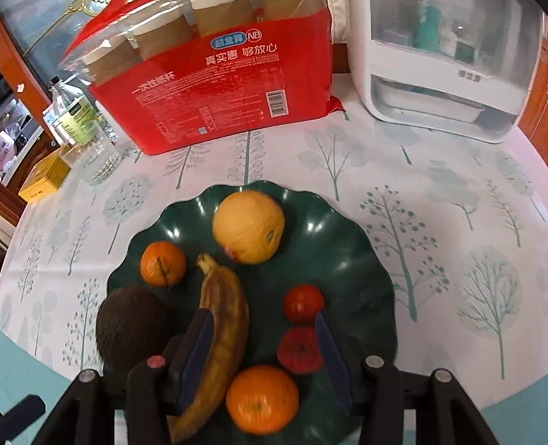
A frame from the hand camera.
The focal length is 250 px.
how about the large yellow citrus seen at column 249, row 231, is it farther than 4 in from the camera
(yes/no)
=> yes
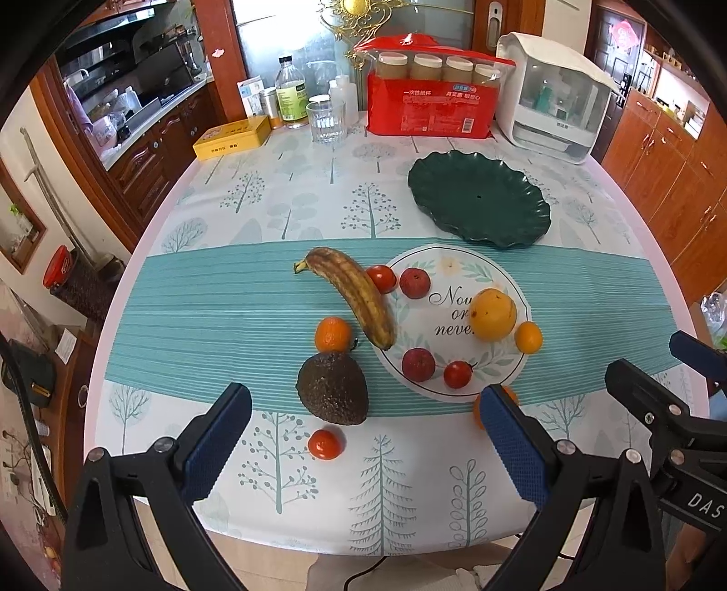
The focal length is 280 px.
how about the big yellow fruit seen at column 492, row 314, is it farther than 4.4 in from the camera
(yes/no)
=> yes
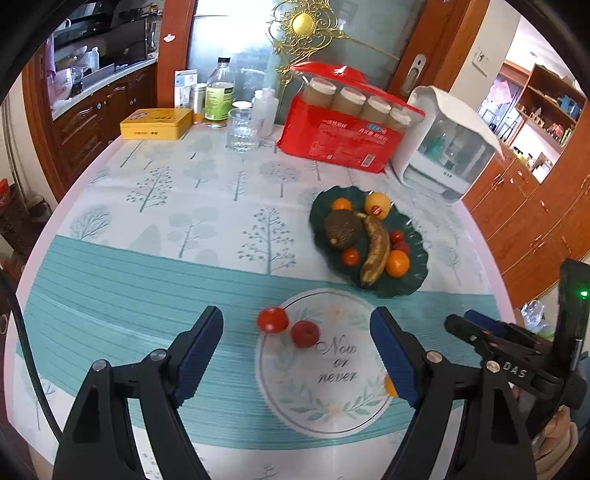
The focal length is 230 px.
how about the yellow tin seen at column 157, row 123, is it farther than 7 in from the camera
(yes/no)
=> yes
